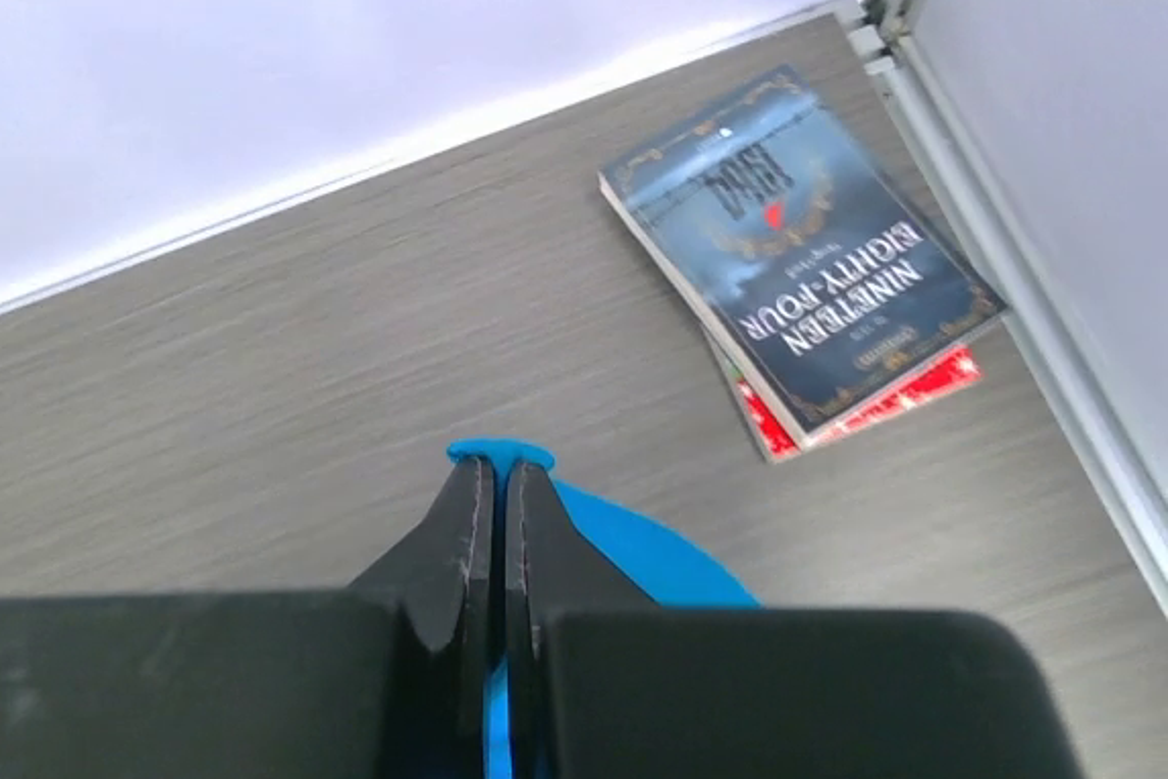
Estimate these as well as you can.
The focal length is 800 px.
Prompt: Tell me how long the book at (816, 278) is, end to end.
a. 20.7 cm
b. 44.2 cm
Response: a

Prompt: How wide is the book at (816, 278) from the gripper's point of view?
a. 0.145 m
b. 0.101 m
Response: a

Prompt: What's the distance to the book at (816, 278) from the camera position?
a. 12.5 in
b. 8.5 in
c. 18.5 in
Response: c

